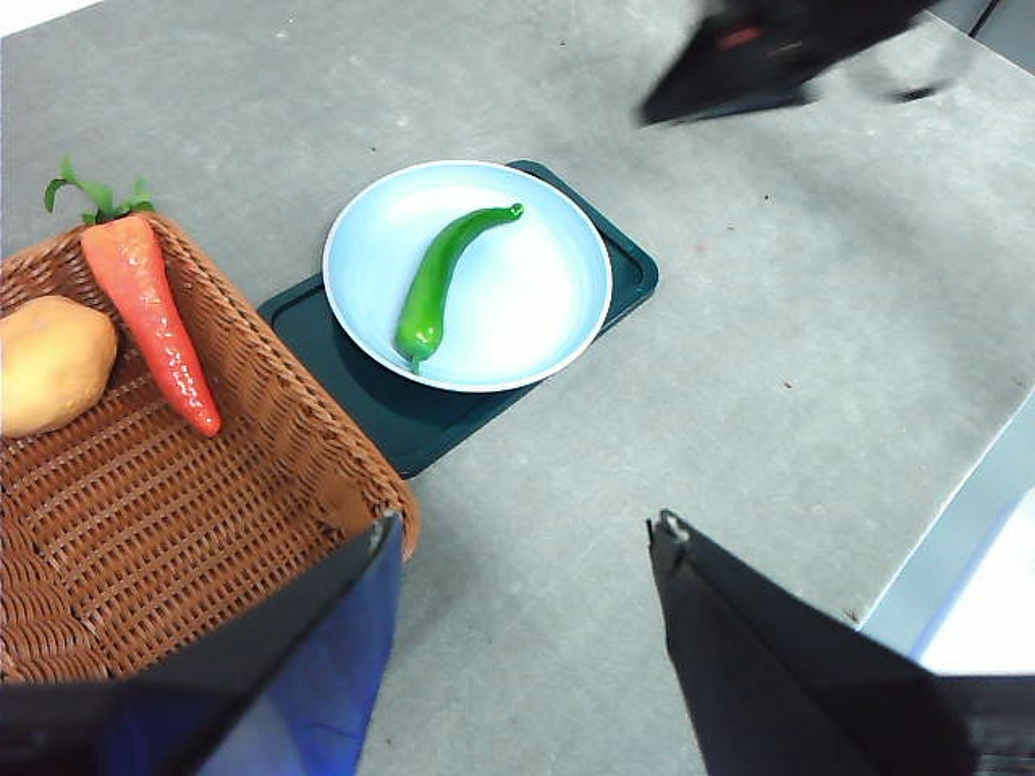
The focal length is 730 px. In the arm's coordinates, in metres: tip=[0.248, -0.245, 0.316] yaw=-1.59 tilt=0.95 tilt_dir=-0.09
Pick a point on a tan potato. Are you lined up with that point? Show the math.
Tan potato: at (50, 366)
Where the gripper would land if lowered vertically: (476, 762)
Error right in the picture ≈ -0.239 m
Error up in the picture ≈ 0.181 m
Picture right, in the arm's axes = (cos(yaw), sin(yaw)) = (cos(-1.59), sin(-1.59)) = (-0.019, -1.000)
Picture up, in the arm's axes = (-sin(yaw), cos(yaw)) = (1.000, -0.019)
Move = error right × picture right + error up × picture up = -0.239 × (-0.019, -1.000) + 0.181 × (1.000, -0.019) = (0.186, 0.236) m
Target = tip + move = (0.248, -0.245) + (0.186, 0.236) = (0.434, -0.009) m
Length of the move = √(0.186² + 0.236²) = 0.300 m
Lined up (within 0.02 m)? 0.300 ≥ 0.02, so no
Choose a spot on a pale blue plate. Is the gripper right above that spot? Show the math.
Pale blue plate: at (534, 307)
Where the gripper would land if lowered vertically: (476, 762)
Error right in the picture ≈ 0.031 m
Error up in the picture ≈ 0.296 m
Picture right, in the arm's axes = (cos(yaw), sin(yaw)) = (cos(-1.59), sin(-1.59)) = (-0.019, -1.000)
Picture up, in the arm's axes = (-sin(yaw), cos(yaw)) = (1.000, -0.019)
Move = error right × picture right + error up × picture up = 0.031 × (-0.019, -1.000) + 0.296 × (1.000, -0.019) = (0.295, -0.037) m
Target = tip + move = (0.248, -0.245) + (0.295, -0.037) = (0.543, -0.282) m
Length of the move = √(0.295² + (-0.037)²) = 0.297 m
Lined up (within 0.02 m)? 0.297 ≥ 0.02, so no
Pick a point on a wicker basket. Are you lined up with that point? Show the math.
Wicker basket: at (147, 534)
Where the gripper would land if lowered vertically: (476, 762)
Error right in the picture ≈ -0.189 m
Error up in the picture ≈ 0.111 m
Picture right, in the arm's axes = (cos(yaw), sin(yaw)) = (cos(-1.59), sin(-1.59)) = (-0.019, -1.000)
Picture up, in the arm's axes = (-sin(yaw), cos(yaw)) = (1.000, -0.019)
Move = error right × picture right + error up × picture up = -0.189 × (-0.019, -1.000) + 0.111 × (1.000, -0.019) = (0.115, 0.187) m
Target = tip + move = (0.248, -0.245) + (0.115, 0.187) = (0.363, -0.058) m
Length of the move = √(0.115² + 0.187²) = 0.220 m
Lined up (within 0.02 m)? 0.220 ≥ 0.02, so no
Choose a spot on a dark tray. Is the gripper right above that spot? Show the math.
Dark tray: at (371, 398)
Where the gripper would land if lowered vertically: (476, 762)
Error right in the picture ≈ -0.077 m
Error up in the picture ≈ 0.212 m
Picture right, in the arm's axes = (cos(yaw), sin(yaw)) = (cos(-1.59), sin(-1.59)) = (-0.019, -1.000)
Picture up, in the arm's axes = (-sin(yaw), cos(yaw)) = (1.000, -0.019)
Move = error right × picture right + error up × picture up = -0.077 × (-0.019, -1.000) + 0.212 × (1.000, -0.019) = (0.213, 0.073) m
Target = tip + move = (0.248, -0.245) + (0.213, 0.073) = (0.461, -0.172) m
Length of the move = √(0.213² + 0.073²) = 0.225 m
Lined up (within 0.02 m)? 0.225 ≥ 0.02, so no
